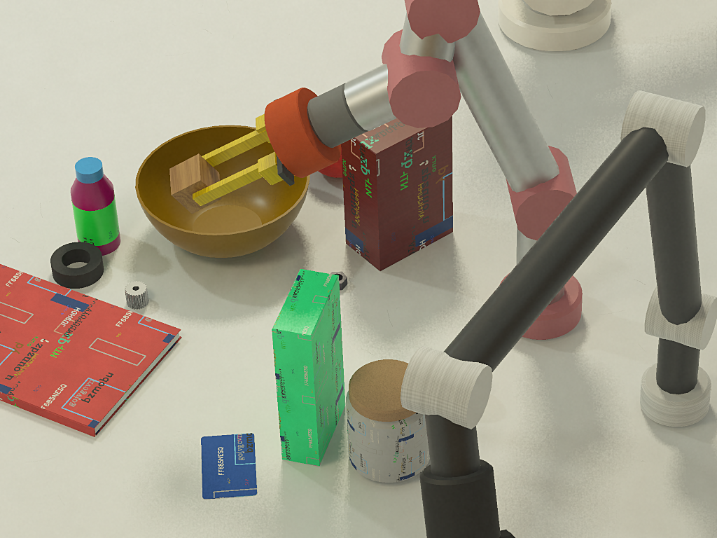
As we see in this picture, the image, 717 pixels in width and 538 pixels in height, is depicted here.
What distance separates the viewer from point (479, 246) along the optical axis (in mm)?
2492

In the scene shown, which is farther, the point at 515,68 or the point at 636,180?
the point at 515,68

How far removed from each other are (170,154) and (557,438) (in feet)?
1.89

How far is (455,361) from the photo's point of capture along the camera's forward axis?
181.7cm

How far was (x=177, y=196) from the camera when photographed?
7.318 feet

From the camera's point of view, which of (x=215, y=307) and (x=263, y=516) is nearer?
(x=263, y=516)

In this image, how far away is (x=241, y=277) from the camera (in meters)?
2.47

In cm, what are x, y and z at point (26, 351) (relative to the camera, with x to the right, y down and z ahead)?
(-34.8, 8.6, 237.1)

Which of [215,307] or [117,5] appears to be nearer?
[215,307]

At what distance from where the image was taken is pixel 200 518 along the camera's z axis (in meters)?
2.20

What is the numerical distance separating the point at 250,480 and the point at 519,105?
1.495 ft

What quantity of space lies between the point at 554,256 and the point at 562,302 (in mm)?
505

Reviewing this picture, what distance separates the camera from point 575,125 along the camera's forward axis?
8.696 feet

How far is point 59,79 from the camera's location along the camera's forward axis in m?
2.75

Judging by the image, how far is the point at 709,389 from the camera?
226.6 cm

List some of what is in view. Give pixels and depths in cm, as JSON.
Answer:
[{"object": "bowl", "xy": [227, 218], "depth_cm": 253.7}]

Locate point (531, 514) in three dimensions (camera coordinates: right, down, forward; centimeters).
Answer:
(16.8, 23.8, 219.0)

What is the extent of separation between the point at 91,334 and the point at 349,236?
1.014ft
